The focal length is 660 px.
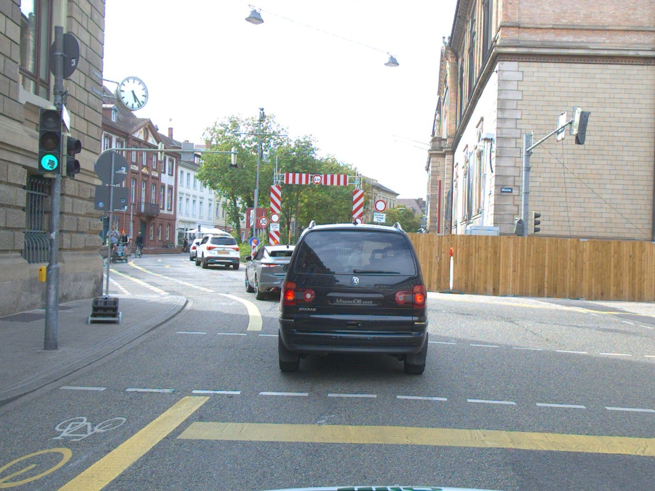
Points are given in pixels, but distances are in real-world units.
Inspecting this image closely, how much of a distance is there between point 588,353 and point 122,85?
44.0ft

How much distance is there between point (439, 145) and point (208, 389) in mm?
53301

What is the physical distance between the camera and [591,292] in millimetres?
22549

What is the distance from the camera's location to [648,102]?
27.4 metres

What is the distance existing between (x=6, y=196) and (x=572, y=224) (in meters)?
22.4

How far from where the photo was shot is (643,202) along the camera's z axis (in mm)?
27464

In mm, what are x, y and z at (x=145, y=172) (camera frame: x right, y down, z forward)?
(-18700, -7195, 68719)

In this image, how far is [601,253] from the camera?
2259cm

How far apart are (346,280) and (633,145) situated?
2458 cm

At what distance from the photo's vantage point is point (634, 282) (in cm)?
2249

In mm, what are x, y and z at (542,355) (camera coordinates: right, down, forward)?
(3206, 1567, 9732)

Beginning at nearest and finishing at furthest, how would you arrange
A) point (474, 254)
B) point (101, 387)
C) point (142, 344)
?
point (101, 387) < point (142, 344) < point (474, 254)

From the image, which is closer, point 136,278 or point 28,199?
point 28,199

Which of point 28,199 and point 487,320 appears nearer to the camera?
point 28,199

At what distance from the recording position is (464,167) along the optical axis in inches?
1721

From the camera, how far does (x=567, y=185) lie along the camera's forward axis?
27.7 metres

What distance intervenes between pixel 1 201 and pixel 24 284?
167 centimetres

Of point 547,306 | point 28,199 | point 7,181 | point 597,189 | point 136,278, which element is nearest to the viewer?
point 7,181

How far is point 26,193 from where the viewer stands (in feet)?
42.4

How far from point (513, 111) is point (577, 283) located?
28.0ft

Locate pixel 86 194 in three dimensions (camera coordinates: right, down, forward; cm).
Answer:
(-585, -117, 1633)

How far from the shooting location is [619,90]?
27538mm

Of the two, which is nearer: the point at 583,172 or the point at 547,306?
the point at 547,306
